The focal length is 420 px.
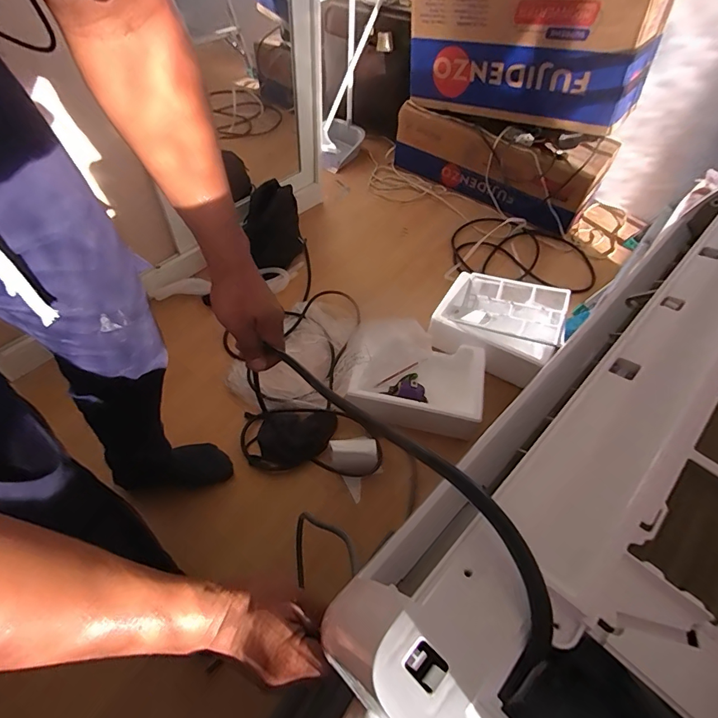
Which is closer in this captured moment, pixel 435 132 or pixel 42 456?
pixel 42 456

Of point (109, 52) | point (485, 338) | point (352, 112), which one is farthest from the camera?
point (352, 112)

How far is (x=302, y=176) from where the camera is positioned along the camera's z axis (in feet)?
5.108

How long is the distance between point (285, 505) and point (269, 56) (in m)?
2.051

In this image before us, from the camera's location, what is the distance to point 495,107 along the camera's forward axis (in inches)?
58.28

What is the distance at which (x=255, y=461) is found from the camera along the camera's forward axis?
1.007 meters

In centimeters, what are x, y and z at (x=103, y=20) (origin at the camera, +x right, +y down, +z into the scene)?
(-18.6, -24.7, 30.5)

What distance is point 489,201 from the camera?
1660mm

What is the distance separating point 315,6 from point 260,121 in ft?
3.094

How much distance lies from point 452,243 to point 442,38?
26.91 inches

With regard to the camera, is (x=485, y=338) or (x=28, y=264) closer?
(x=28, y=264)

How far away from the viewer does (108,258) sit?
1.774ft

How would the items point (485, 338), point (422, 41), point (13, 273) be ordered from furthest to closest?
point (422, 41), point (485, 338), point (13, 273)

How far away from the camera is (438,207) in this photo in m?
1.693

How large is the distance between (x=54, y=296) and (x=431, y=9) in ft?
5.039

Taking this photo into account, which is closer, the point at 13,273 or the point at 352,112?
the point at 13,273

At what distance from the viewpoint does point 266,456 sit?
1.022 meters

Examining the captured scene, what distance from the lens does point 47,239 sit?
1.550 ft

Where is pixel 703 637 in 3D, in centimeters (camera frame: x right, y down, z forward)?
(17.2, 13.9, 20.9)

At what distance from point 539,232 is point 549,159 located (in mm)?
254

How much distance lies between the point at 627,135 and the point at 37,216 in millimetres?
1928

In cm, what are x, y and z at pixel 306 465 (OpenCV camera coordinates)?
(-12.6, 25.7, 100.8)

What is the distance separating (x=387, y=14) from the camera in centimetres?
153.9
